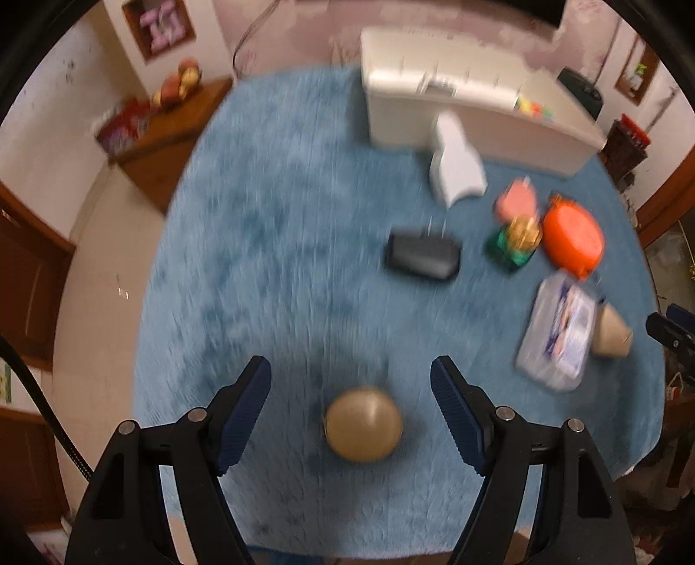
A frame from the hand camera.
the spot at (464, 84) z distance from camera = 0.322 m
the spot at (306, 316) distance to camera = 0.206 m
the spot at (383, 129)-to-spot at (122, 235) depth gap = 0.846 m
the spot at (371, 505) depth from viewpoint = 0.153 m
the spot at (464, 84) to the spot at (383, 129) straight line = 0.268 m
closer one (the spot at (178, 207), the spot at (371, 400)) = the spot at (371, 400)
